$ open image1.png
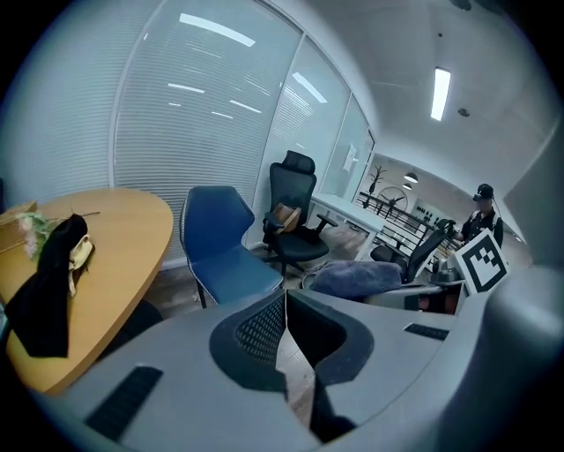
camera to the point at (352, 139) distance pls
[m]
Around 1.852 metres.

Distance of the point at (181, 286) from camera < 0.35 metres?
No.

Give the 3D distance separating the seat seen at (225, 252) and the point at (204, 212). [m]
Around 0.292 metres.

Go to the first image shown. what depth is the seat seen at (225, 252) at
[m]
Around 0.770 metres.

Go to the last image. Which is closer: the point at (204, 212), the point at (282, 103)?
The point at (204, 212).

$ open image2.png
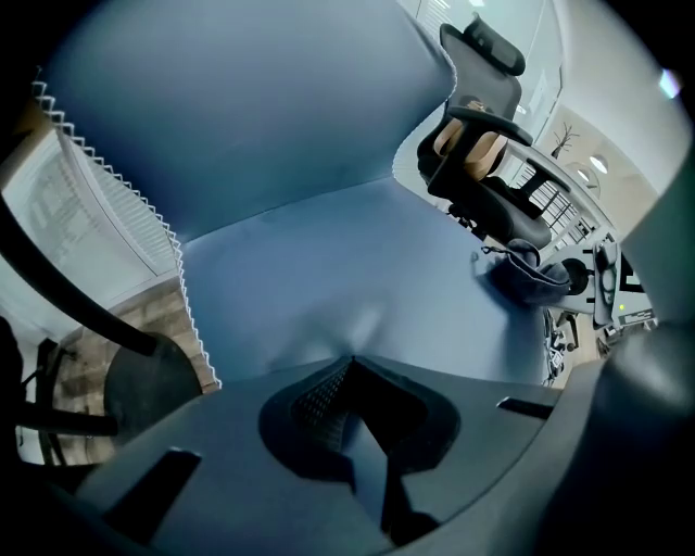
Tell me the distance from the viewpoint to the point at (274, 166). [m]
Around 0.142 metres.

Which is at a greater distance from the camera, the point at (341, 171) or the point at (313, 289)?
The point at (341, 171).

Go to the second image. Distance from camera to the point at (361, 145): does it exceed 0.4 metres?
No.

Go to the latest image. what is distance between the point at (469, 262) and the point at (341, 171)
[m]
Around 0.213 metres.

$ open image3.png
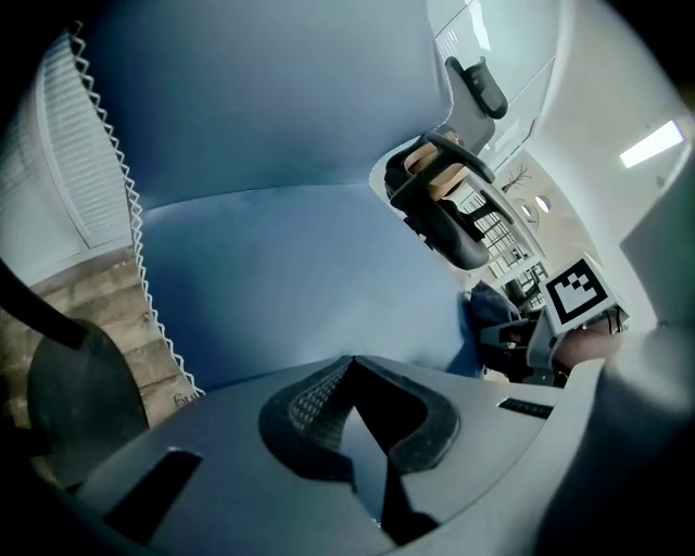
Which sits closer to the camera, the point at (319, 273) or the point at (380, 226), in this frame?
The point at (319, 273).

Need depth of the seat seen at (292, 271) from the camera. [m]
Around 0.126 metres.

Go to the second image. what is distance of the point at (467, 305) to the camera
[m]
Around 0.149 metres.

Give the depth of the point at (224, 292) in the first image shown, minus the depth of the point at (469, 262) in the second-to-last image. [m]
0.350 metres.

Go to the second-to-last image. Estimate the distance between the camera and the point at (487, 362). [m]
Around 0.116 metres.

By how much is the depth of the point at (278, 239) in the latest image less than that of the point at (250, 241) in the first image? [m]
1.326 metres.

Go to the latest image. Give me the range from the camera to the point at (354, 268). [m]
Around 0.164 metres.

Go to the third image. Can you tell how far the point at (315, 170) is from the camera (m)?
Around 0.187 metres.

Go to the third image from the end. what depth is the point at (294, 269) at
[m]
Around 1.406 metres.

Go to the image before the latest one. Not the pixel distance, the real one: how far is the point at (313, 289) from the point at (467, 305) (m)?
Around 0.155 metres.

